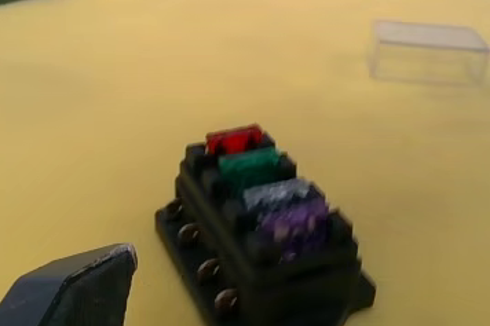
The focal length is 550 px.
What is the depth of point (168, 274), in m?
0.18
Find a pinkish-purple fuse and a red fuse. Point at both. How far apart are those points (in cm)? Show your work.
Pinkish-purple fuse: pixel (295, 227), depth ≈ 14.8 cm
Red fuse: pixel (234, 140), depth ≈ 18.2 cm
Gap across the image ≈ 3.4 cm
Depth gap = 18.2 − 14.8 = 3.4 cm
Straight-line distance = √(gap across the image² + depth gap²) = √(3.4² + 3.4²) = 4.8 cm
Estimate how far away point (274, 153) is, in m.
0.18
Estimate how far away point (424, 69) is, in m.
0.33
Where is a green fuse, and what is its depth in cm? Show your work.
Location: (252, 168)
Edges: (222, 176), (278, 164)
Span in the image = √((278 − 222)² + (176 − 164)²) = 57 px
Actual span ≈ 1.9 cm
Depth = focal length × actual span / span in the image = 550 × 1.9 / 57 = 18.3 cm
